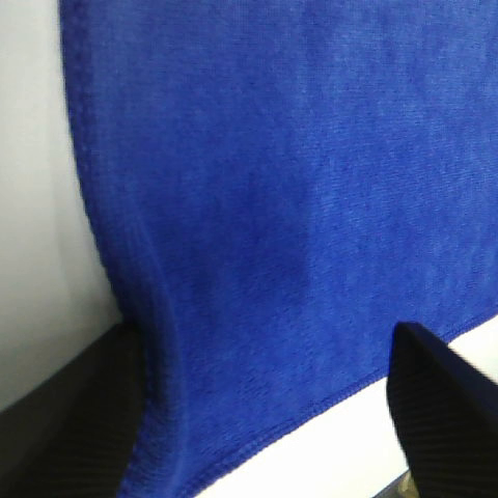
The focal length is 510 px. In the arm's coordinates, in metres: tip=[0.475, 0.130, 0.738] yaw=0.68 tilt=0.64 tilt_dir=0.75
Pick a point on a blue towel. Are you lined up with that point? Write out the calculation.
Blue towel: pixel (310, 175)
Going straight down, the gripper lands at: (212, 321)
Offset right in the image ≈ 0.037 m
Offset up in the image ≈ 0.034 m
Image right, in the arm's axes = (cos(yaw), sin(yaw)) = (cos(0.68), sin(0.68)) = (0.778, 0.629)
Image up, in the arm's axes = (-sin(yaw), cos(yaw)) = (-0.629, 0.778)
Move = offset right × image right + offset up × image up = 0.037 × (0.778, 0.629) + 0.034 × (-0.629, 0.778) = (0.007, 0.050) m
Goal = tip + move = (0.475, 0.130) + (0.007, 0.050) = (0.482, 0.180) m
Length of the move = √(0.007² + 0.050²) = 0.050 m
Lined up (within 0.02 m)? 0.050 ≥ 0.02, so no
